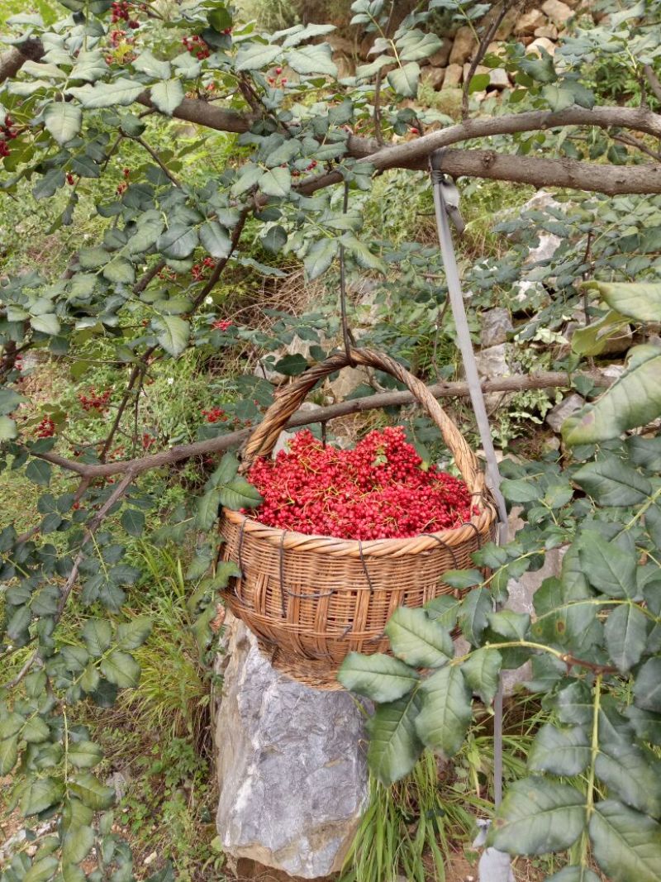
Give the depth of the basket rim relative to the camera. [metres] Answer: 1.066 m
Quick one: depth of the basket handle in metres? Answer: 1.294 m
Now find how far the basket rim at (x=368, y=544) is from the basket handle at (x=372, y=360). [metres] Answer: 0.305 m
